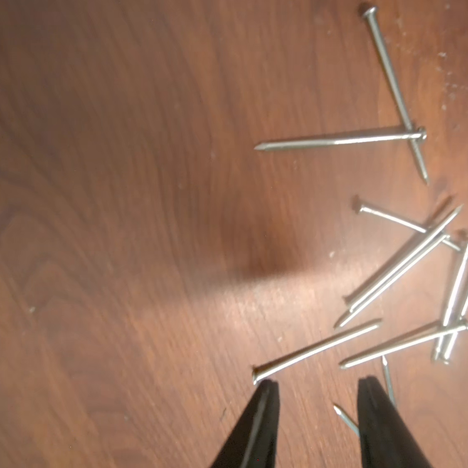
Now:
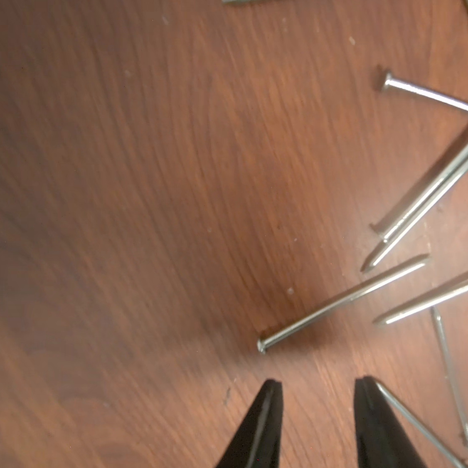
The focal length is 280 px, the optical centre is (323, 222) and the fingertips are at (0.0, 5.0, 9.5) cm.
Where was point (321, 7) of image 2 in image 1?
[321, 156]
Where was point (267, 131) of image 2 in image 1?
[275, 230]
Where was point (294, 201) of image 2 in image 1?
[289, 278]
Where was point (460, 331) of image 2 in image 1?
[401, 373]
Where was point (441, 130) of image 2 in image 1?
[395, 238]
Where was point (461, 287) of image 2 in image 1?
[404, 343]
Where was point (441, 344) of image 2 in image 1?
[387, 382]
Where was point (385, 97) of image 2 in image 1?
[359, 215]
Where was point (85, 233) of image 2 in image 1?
[131, 291]
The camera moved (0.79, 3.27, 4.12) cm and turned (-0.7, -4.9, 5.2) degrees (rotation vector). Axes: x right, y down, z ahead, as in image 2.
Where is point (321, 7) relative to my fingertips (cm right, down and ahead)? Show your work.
Match in image 1: (321, 156)
Lens distortion: small
Without the rotation = (321, 156) rotated by (0.7, 4.9, -5.2) degrees = (339, 152)
Shift in y = 152 - 7 = 145 px
Pixels from centre = 152 - 222 = -70 px
Depth = (focal length * move down - pixels from centre * move ahead) / shift = (280 * 3.27 - (-70) * 4.12) / 145 = (915.6 - (-288.4)) / 145 = 1204 / 145 = 8.3 cm
Right of the camera ~ -0.1 cm
Down from the camera ~ -6.0 cm
Offset = (right, down, depth) - fingertips = (-0.1, -6.0, 8.3) - (0.0, 5.0, 9.5) = (-0.1, -11.0, -1.2) cm
Between the fingers? no
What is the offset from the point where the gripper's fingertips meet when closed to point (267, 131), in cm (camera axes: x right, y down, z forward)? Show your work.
Match in image 1: (275, 230)
Lens distortion: small
Without the rotation = (275, 230) rotated by (0.7, 4.9, -5.2) degrees = (300, 230)
Shift in y = 230 - 131 = 99 px
Pixels from centre = 230 - 222 = 8 px
Depth = (focal length * move down - pixels from centre * move ahead) / shift = (280 * 3.27 - 8 * 4.12) / 99 = (915.6 - 32.96) / 99 = 882.64 / 99 = 8.9 cm
Right of the camera ~ -1.8 cm
Down from the camera ~ -2.7 cm
Offset = (right, down, depth) - fingertips = (-1.8, -2.7, 8.9) - (0.0, 5.0, 9.5) = (-1.8, -7.7, -0.6) cm
Between the fingers? no
